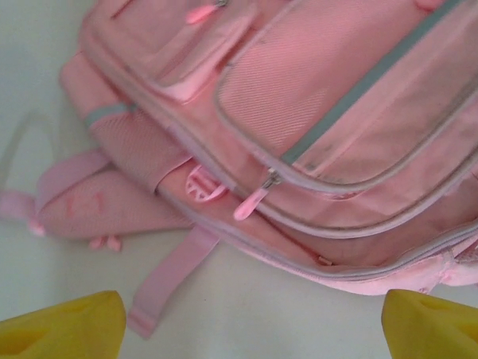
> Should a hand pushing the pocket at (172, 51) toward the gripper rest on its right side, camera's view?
no
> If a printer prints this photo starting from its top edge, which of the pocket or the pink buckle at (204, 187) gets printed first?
the pocket
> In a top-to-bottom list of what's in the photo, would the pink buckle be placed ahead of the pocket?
no
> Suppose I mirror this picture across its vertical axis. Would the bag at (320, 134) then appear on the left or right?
left
